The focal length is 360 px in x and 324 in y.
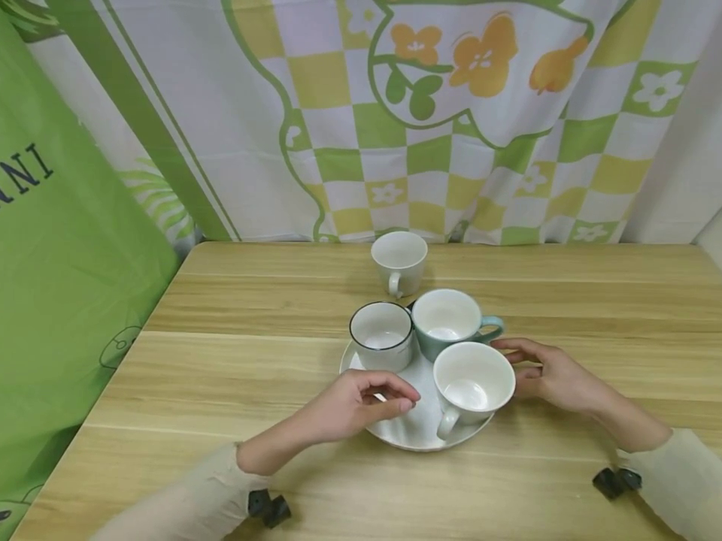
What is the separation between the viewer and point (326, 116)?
1.713 ft

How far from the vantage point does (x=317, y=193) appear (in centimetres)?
64.4

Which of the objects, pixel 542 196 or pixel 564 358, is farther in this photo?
pixel 542 196

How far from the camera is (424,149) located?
0.562 metres

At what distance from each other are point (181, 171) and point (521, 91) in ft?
1.844

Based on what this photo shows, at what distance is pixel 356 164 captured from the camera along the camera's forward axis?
22.93 inches

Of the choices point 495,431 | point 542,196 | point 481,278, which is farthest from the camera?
point 481,278

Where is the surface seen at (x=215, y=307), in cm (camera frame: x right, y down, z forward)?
(-26.4, 7.6, 68.1)

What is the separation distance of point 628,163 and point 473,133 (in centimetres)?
24.5

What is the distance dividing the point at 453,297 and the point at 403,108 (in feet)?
0.968

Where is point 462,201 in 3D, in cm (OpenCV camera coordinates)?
(18.2, -13.5, 63.5)

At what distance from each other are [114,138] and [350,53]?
1.360ft

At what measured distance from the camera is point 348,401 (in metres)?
0.389

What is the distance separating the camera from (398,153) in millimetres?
561

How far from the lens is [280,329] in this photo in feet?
2.071

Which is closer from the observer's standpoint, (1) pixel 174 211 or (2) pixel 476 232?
(2) pixel 476 232

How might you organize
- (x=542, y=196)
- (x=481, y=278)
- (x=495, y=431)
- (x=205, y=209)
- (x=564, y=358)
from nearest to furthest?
(x=564, y=358), (x=495, y=431), (x=542, y=196), (x=481, y=278), (x=205, y=209)

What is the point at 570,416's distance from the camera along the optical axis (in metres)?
0.470

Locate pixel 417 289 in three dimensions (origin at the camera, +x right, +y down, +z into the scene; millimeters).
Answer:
(102, 38, 643)

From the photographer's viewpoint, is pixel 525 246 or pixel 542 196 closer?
pixel 542 196

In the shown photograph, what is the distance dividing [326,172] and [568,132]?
0.372 metres

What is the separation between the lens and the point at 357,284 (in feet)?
2.249

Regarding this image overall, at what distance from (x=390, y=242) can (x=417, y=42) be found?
1.017 feet
